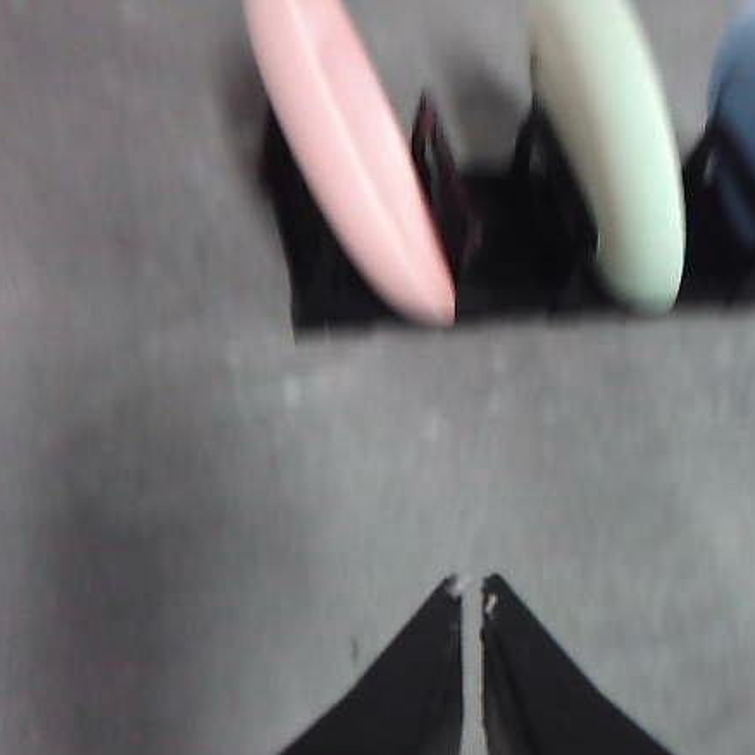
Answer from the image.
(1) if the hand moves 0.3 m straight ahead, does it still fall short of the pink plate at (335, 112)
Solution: No
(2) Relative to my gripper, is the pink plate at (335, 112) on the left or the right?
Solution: Left
